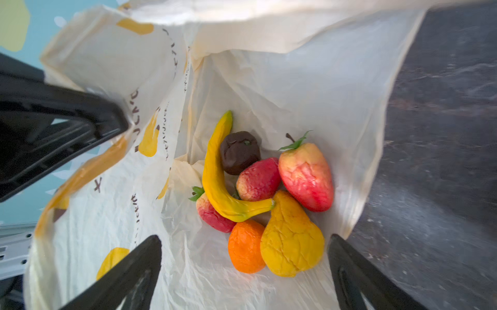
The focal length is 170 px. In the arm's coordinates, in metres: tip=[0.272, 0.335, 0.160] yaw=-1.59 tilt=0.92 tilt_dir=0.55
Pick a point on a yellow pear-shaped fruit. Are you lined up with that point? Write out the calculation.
Yellow pear-shaped fruit: at (292, 239)
Where the gripper would land, going straight down: (307, 227)
Gap right in the image ≈ -0.012 m
Gap up in the image ≈ -0.010 m
Image right, in the arm's axes = (cos(yaw), sin(yaw)) = (cos(-1.59), sin(-1.59)) = (-0.019, -1.000)
Image up, in the arm's axes = (-sin(yaw), cos(yaw)) = (1.000, -0.019)
Move = gap right × image right + gap up × image up = -0.012 × (-0.019, -1.000) + (-0.010) × (1.000, -0.019) = (-0.010, 0.012) m
New position = tip + move = (0.272, 0.335) + (-0.010, 0.012) = (0.262, 0.347) m
Length of the move = √((-0.010)² + 0.012²) = 0.016 m
Lined up (within 0.02 m)? 0.016 < 0.02, so yes
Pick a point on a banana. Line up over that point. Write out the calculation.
Banana: at (215, 182)
Where the gripper would land, going straight down: (307, 227)
Gap right in the image ≈ -0.117 m
Gap up in the image ≈ 0.048 m
Image right, in the arm's axes = (cos(yaw), sin(yaw)) = (cos(-1.59), sin(-1.59)) = (-0.019, -1.000)
Image up, in the arm's axes = (-sin(yaw), cos(yaw)) = (1.000, -0.019)
Move = gap right × image right + gap up × image up = -0.117 × (-0.019, -1.000) + 0.048 × (1.000, -0.019) = (0.050, 0.116) m
New position = tip + move = (0.272, 0.335) + (0.050, 0.116) = (0.322, 0.451) m
Length of the move = √(0.050² + 0.116²) = 0.126 m
Lined up before the move (within 0.02 m)? 0.126 ≥ 0.02, so no
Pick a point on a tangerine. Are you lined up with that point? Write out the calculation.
Tangerine: at (245, 247)
Where the gripper would land, going straight down: (307, 227)
Gap right in the image ≈ -0.079 m
Gap up in the image ≈ -0.029 m
Image right, in the arm's axes = (cos(yaw), sin(yaw)) = (cos(-1.59), sin(-1.59)) = (-0.019, -1.000)
Image up, in the arm's axes = (-sin(yaw), cos(yaw)) = (1.000, -0.019)
Move = gap right × image right + gap up × image up = -0.079 × (-0.019, -1.000) + (-0.029) × (1.000, -0.019) = (-0.027, 0.080) m
New position = tip + move = (0.272, 0.335) + (-0.027, 0.080) = (0.245, 0.415) m
Length of the move = √((-0.027)² + 0.080²) = 0.084 m
Lined up (within 0.02 m)? 0.084 ≥ 0.02, so no
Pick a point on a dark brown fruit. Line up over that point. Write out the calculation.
Dark brown fruit: at (239, 151)
Where the gripper would land, going straight down: (307, 227)
Gap right in the image ≈ -0.082 m
Gap up in the image ≈ 0.086 m
Image right, in the arm's axes = (cos(yaw), sin(yaw)) = (cos(-1.59), sin(-1.59)) = (-0.019, -1.000)
Image up, in the arm's axes = (-sin(yaw), cos(yaw)) = (1.000, -0.019)
Move = gap right × image right + gap up × image up = -0.082 × (-0.019, -1.000) + 0.086 × (1.000, -0.019) = (0.088, 0.080) m
New position = tip + move = (0.272, 0.335) + (0.088, 0.080) = (0.360, 0.415) m
Length of the move = √(0.088² + 0.080²) = 0.119 m
Lined up before the move (within 0.02 m)? 0.119 ≥ 0.02, so no
